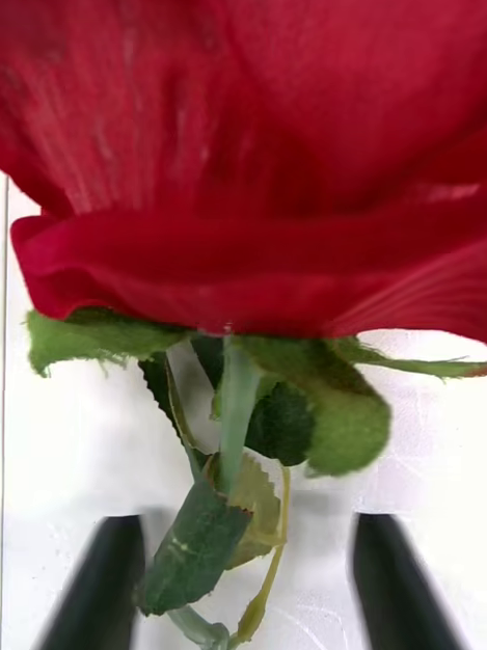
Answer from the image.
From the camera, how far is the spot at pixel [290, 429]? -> 8.3 centimetres
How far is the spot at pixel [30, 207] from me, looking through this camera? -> 9.2 centimetres
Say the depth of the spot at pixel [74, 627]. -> 7.3 centimetres
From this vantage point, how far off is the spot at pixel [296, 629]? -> 11.9 centimetres
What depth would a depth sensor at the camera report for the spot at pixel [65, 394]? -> 10.4 centimetres
